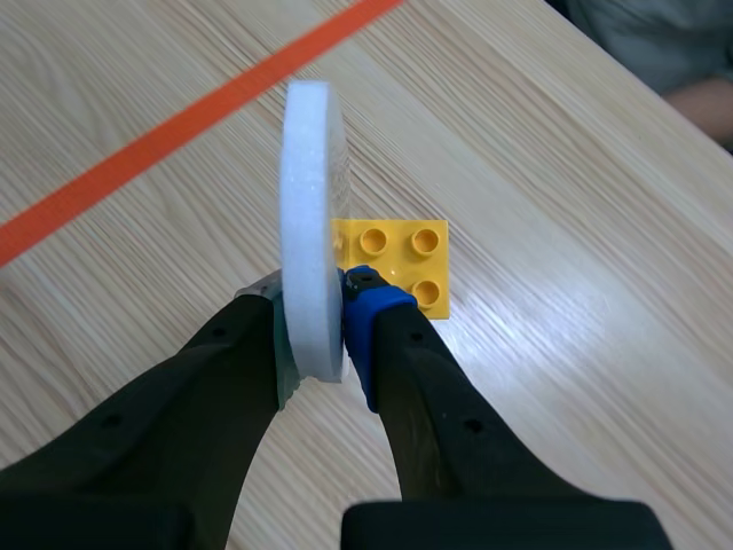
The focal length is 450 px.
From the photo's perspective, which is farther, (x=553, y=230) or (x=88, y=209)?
(x=553, y=230)

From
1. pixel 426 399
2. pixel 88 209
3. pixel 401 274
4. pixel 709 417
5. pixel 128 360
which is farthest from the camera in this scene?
pixel 709 417

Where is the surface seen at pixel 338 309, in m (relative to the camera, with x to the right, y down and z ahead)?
(-0.008, 0.009, 0.109)

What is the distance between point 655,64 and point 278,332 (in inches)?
22.19

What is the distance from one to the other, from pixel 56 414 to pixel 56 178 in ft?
0.42

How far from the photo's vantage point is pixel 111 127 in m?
0.26

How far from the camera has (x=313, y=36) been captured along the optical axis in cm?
30.5

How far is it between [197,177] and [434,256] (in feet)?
0.57

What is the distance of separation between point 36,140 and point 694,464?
1.370 ft

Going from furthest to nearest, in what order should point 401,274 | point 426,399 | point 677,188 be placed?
point 677,188
point 401,274
point 426,399

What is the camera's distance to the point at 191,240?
247mm

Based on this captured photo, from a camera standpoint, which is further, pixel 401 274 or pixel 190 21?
pixel 190 21

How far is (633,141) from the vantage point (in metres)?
0.32

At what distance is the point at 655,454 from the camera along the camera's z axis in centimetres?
25.1

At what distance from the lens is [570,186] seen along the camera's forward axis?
30.1cm

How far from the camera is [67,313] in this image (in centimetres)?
22.4

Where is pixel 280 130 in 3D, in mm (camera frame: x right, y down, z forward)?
(-58, -88, 277)

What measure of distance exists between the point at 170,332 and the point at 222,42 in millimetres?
191

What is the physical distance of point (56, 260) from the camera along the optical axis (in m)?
0.23

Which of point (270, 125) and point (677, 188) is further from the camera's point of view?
point (677, 188)

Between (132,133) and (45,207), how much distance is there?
0.205 feet

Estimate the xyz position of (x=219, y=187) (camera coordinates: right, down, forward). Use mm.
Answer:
(-89, -49, 259)

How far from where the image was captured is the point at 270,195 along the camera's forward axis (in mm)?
263
